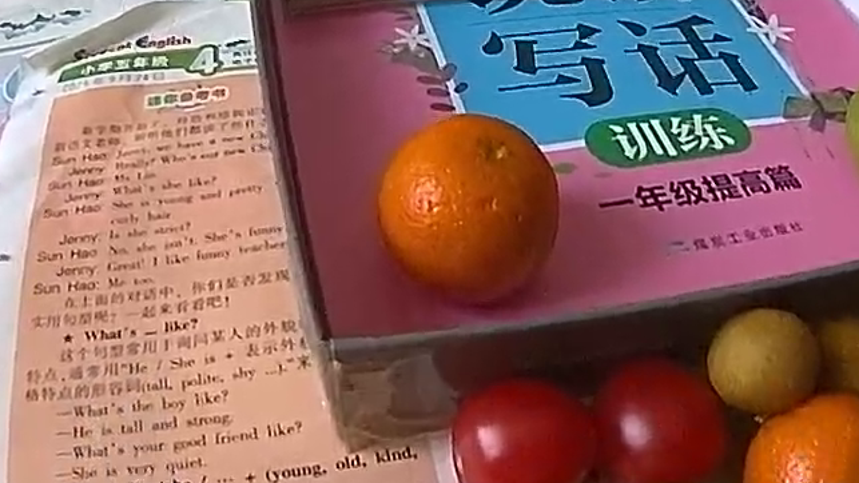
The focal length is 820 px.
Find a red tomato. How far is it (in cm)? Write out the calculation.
Position in the image: (519, 438)
Endpoints: (452, 446), (596, 446)
Span in the image = 596 − 452 = 144 px
Real span ≈ 2.8 cm
Distance from the camera = focal length × real span ÷ span in the image = 820 × 2.8 ÷ 144 = 15.9 cm
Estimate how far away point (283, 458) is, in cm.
17.0
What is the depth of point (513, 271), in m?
0.17
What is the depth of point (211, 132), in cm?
22.8
